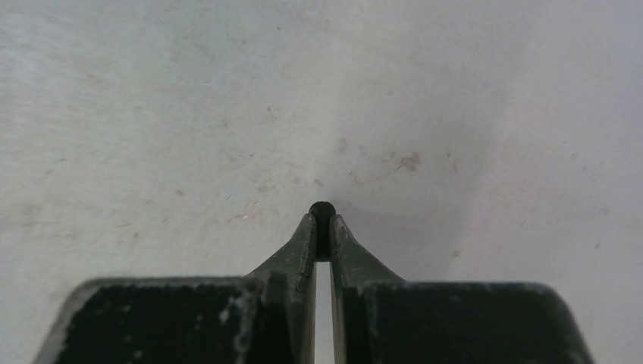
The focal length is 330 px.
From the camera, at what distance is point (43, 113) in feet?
0.39

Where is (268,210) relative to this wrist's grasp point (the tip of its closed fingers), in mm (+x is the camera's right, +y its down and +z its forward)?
(-26, -5, 6)

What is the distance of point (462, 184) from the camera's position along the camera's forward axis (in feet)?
0.62

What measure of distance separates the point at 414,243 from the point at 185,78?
0.14 meters

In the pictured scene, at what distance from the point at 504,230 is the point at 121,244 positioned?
0.22 m

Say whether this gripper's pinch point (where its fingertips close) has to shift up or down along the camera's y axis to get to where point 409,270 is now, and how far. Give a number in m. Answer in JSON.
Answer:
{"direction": "down", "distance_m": 0.034}

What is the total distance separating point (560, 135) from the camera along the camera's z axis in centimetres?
20.6

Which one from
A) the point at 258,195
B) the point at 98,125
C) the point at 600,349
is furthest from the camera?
the point at 600,349

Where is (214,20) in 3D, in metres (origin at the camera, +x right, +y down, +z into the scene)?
(-0.043, -0.064, 0.128)

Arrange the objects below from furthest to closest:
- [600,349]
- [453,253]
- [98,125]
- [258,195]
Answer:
[600,349] → [453,253] → [258,195] → [98,125]

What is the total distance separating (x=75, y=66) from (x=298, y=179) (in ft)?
0.32

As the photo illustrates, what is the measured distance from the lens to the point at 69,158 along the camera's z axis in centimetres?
12.4

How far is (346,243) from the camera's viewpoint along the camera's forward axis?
0.11 m

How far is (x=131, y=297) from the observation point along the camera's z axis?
3.4cm

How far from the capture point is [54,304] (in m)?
0.14

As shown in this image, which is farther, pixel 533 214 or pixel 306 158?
pixel 533 214

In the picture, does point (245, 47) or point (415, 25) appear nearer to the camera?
point (245, 47)

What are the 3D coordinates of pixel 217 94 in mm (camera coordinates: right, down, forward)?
(-44, -37, 135)

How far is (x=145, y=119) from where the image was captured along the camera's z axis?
0.13 meters

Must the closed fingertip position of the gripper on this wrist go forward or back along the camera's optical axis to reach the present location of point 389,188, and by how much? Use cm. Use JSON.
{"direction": "forward", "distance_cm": 2.5}

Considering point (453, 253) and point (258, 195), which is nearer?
point (258, 195)

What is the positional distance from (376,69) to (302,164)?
57 mm

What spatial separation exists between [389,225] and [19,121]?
0.17 m

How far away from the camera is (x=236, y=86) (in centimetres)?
13.7

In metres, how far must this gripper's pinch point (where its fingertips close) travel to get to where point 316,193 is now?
0.02

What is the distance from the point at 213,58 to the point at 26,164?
80mm

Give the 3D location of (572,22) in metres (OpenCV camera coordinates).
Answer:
(0.143, -0.092, 0.186)
